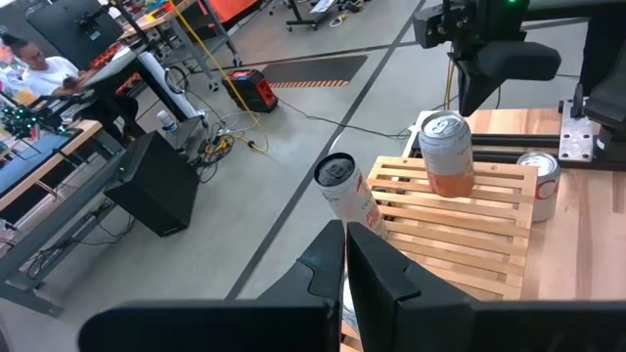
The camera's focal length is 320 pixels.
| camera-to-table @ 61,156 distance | 2.10 m |
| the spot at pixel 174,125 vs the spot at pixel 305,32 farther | The spot at pixel 305,32 |
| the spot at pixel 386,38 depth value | 3.18 m |
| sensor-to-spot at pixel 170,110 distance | 3.40 m |
